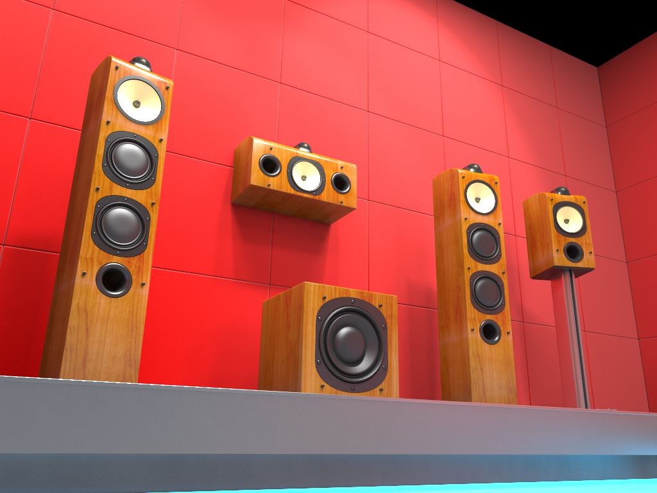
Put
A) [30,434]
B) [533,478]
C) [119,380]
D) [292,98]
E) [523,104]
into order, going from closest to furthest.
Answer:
[30,434] → [119,380] → [533,478] → [292,98] → [523,104]

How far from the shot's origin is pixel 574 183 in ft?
12.0

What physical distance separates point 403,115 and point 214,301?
1495mm

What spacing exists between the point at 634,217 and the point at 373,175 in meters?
1.97

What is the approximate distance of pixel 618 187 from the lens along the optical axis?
12.7ft

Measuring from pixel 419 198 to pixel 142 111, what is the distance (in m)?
1.60

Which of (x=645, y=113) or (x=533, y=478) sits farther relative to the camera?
(x=645, y=113)

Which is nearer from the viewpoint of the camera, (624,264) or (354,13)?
(354,13)

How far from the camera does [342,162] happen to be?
8.21ft

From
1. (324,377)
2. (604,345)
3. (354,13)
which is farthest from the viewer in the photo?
(604,345)

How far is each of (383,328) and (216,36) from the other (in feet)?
5.27

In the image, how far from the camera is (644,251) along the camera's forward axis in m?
3.62

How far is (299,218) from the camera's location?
259 cm

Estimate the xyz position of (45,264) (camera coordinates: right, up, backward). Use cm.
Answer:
(-101, -6, -202)

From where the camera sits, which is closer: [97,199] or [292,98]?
[97,199]

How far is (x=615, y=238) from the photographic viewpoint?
372 cm

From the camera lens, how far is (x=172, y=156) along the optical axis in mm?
2367

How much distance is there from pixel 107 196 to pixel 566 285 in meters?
2.00

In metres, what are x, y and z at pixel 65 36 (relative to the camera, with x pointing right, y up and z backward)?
(-1.05, 0.84, -2.28)

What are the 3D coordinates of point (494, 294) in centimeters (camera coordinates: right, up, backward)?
(67, -19, -230)

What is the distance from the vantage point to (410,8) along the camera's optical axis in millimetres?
3349

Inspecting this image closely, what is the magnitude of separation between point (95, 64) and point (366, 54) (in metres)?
1.41

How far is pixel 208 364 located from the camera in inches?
86.9
